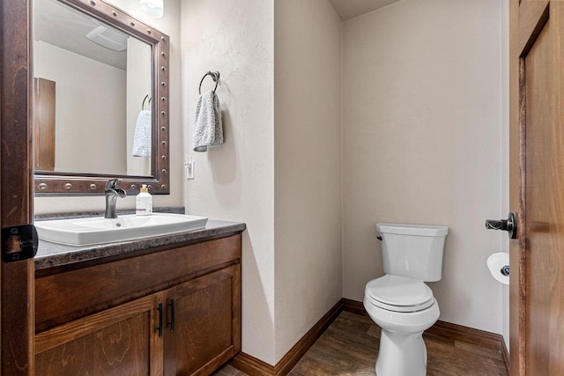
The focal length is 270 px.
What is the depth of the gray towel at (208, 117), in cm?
157.8
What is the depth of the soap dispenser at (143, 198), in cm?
154.7
